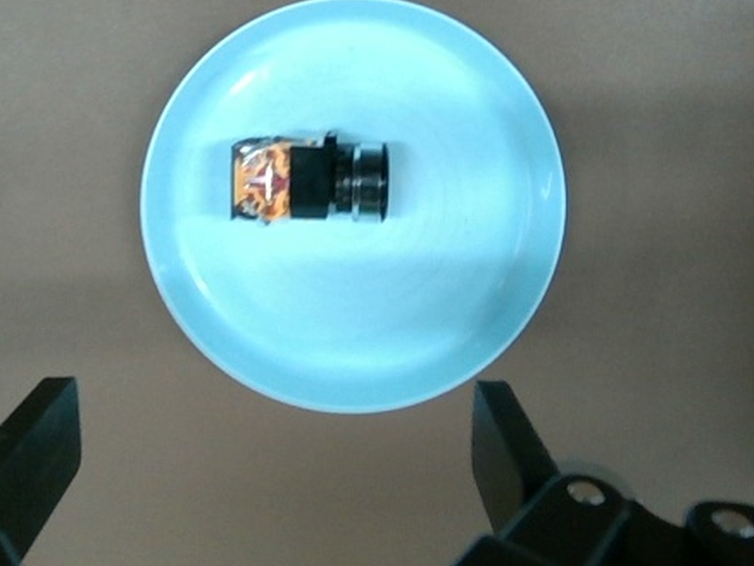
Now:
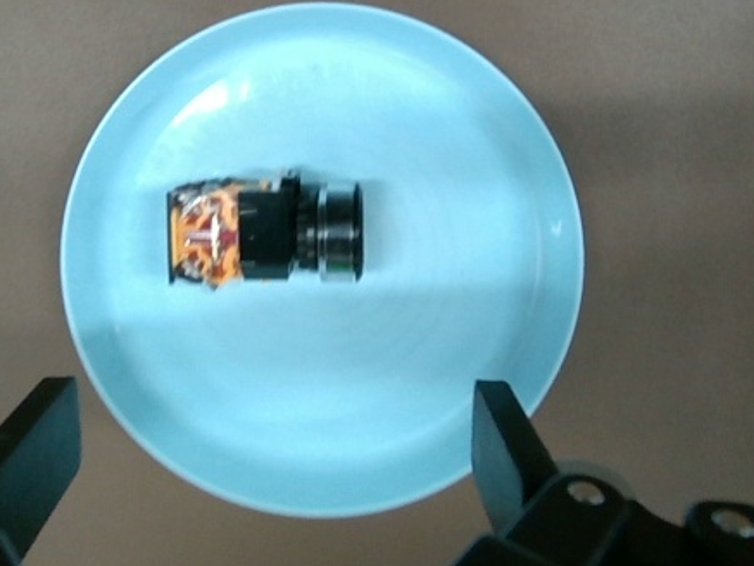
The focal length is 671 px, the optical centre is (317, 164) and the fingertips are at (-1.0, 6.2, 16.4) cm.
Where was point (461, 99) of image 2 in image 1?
[471, 78]
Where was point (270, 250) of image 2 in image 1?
[313, 194]
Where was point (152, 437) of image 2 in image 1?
[207, 341]
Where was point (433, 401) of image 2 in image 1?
[433, 328]
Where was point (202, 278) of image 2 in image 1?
[257, 215]
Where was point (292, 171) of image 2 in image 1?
[331, 132]
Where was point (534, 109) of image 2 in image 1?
[530, 88]
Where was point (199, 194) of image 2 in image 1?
[257, 147]
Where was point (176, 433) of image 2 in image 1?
[226, 339]
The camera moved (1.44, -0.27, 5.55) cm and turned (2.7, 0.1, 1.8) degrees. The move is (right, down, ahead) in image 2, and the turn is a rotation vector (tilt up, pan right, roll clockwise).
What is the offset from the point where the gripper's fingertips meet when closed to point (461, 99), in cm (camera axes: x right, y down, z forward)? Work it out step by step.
Same point in image 1: (471, 78)
Lens distortion: small
With the camera's turn undone = (471, 78) rotated by (-2.7, -0.1, -1.8) degrees = (467, 105)
Disparity in x = 467 - 461 = 6 px, too small to triangulate
Estimated depth ≈ 24.1 cm
Right of the camera = (x - centre x) * depth / focal length = (461 - 317) * 24.1 / 671 = 5.2 cm
Down from the camera = (y - centre y) * depth / focal length = (99 - 164) * 24.1 / 671 = -2.3 cm
From the fingertips = (right, down, depth) - fingertips = (5.2, -2.3, 24.1) - (-1.0, 6.2, 16.4) = (6.2, -8.5, 7.7) cm
Would closing now pinch that exact spot? no
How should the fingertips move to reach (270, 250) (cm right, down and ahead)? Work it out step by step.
Same point in image 1: (313, 194)
Lens distortion: small
With the camera's turn undone = (313, 194) rotated by (-2.7, -0.1, -1.8) degrees = (313, 226)
Disparity in x = 313 - 270 = 43 px
Pixels from centre = 313 - 317 = -4 px
Depth = (focal length * move right - pixels from centre * move ahead) / disparity = (671 * 1.44 - (-4) * 5.55) / 43 = (966.24 - (-22.2)) / 43 = 988.44 / 43 = 23.0 cm
Right of the camera = (x - centre x) * depth / focal length = (270 - 317) * 23.0 / 671 = -1.6 cm
Down from the camera = (y - centre y) * depth / focal length = (250 - 164) * 23.0 / 671 = 2.9 cm
From the fingertips = (right, down, depth) - fingertips = (-1.6, 2.9, 23.0) - (-1.0, 6.2, 16.4) = (-0.6, -3.3, 6.6) cm
Would closing now pinch that exact spot? no
